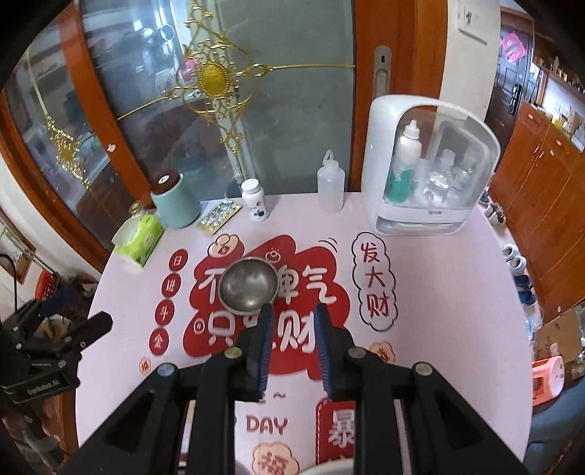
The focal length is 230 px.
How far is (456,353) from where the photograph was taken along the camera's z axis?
1.025 ft

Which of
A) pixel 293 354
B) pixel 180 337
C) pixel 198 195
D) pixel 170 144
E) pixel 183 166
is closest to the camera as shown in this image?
pixel 293 354

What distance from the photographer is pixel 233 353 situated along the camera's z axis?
78mm

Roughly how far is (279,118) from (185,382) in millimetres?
520

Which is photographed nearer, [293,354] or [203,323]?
[293,354]

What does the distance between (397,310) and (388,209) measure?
0.192 m

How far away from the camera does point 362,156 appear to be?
0.493m

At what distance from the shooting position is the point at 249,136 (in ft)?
1.590

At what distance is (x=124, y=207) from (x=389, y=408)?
1016 millimetres

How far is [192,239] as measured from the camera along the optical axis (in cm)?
53.0

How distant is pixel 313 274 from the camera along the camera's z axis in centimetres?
44.5

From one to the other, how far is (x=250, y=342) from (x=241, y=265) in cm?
33.1

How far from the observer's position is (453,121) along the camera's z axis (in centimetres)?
27.6

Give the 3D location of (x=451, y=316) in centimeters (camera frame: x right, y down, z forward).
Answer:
(31.9, 13.1, 35.5)

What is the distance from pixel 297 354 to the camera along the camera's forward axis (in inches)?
14.16

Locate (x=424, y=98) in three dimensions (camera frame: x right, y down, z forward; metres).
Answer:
(0.223, -0.262, 0.265)

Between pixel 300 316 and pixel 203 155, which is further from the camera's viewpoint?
pixel 203 155
